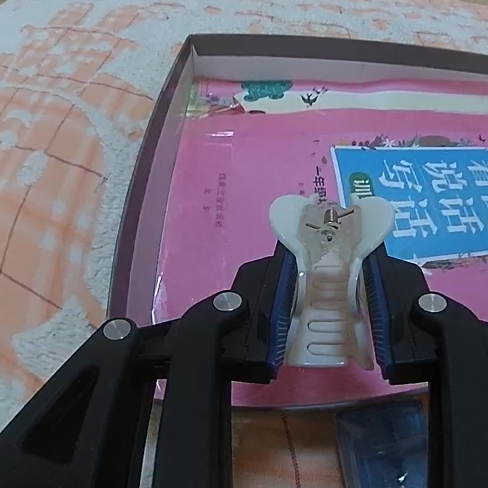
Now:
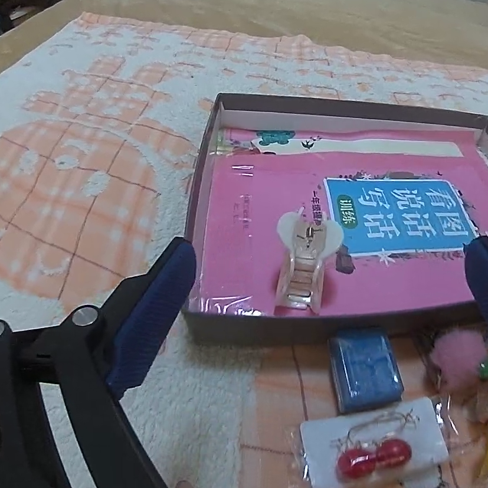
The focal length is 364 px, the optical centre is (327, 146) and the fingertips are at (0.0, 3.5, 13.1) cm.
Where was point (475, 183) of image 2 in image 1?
out of view
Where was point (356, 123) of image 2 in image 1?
[373, 69]
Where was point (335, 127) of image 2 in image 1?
[345, 75]
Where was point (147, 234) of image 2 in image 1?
[87, 239]
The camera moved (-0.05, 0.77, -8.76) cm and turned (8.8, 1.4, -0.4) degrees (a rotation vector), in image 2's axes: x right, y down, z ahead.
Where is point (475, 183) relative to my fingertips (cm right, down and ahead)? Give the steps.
Match in image 1: out of view, so can't triangulate
Depth ≈ 34.3 cm
Right of the camera ≈ 14.9 cm
Down from the camera ≈ 3.8 cm
Offset = (right, down, depth) - fingertips = (14.9, 3.8, 34.3) - (0.0, 3.5, 13.1) = (14.9, 0.3, 21.2) cm
Would the fingertips close on that exact spot? no
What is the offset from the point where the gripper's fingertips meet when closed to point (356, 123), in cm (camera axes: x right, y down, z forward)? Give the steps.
Match in image 1: (373, 69)
Lens distortion: small
With the camera's turn undone = (373, 69) rotated by (-8.8, -1.4, 0.4) degrees = (363, 126)
Disparity in x = 363 - 356 = 7 px, too small to triangulate
Depth ≈ 37.1 cm
Right of the camera = (x - centre x) * depth / focal length = (356 - 327) * 37.1 / 364 = 3.0 cm
Down from the camera = (y - centre y) * depth / focal length = (123 - 146) * 37.1 / 364 = -2.3 cm
Offset = (right, down, depth) - fingertips = (3.0, -2.3, 37.1) - (0.0, 3.5, 13.1) = (3.0, -5.8, 24.0) cm
Would the fingertips close on that exact spot? no
